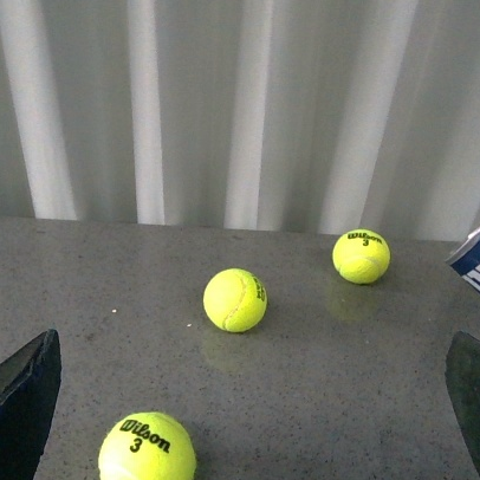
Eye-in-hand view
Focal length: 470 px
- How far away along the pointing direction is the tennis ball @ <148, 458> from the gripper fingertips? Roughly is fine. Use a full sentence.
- Along where the gripper points, the separation between its tips and the tennis ball @ <148, 458> is 12cm.
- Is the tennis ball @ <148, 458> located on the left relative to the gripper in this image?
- Yes.
